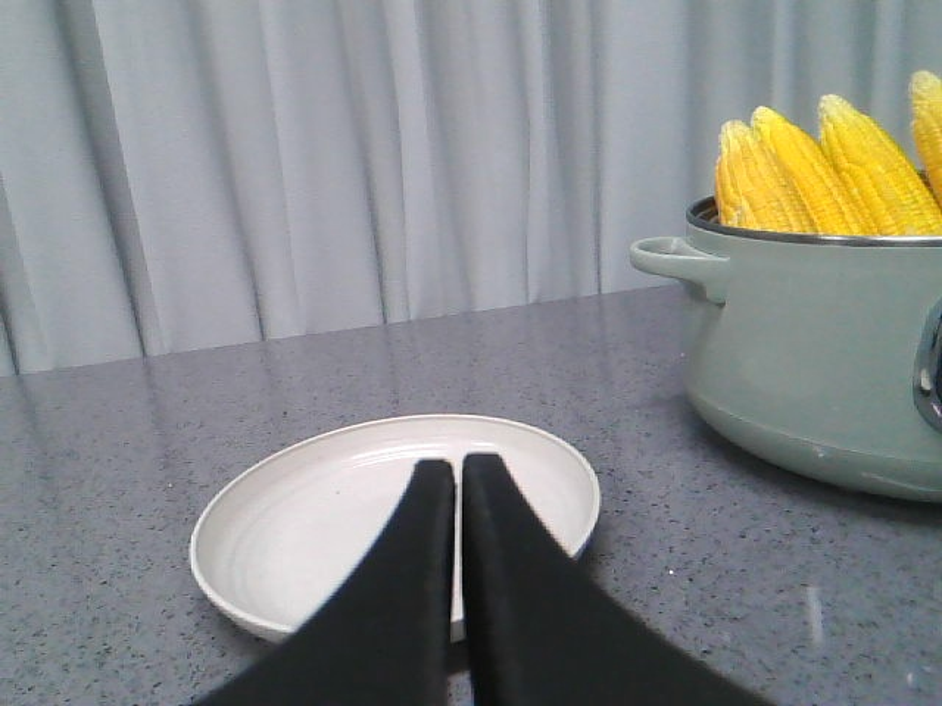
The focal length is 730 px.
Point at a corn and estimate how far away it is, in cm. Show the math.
Position in the image: (864, 155)
Endpoints: (850, 188), (901, 151)
Apparent span = √((901 − 850)² + (188 − 151)²) = 63 px
Physical span ≈ 3.9 cm
Depth = focal length × physical span ÷ apparent span = 730 × 3.9 ÷ 63 = 45.2 cm
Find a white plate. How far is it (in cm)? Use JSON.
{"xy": [289, 528], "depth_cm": 38.4}
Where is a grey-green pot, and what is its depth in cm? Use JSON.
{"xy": [813, 346], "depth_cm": 34.5}
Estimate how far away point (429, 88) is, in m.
0.73
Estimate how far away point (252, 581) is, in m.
0.34
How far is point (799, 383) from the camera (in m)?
0.35
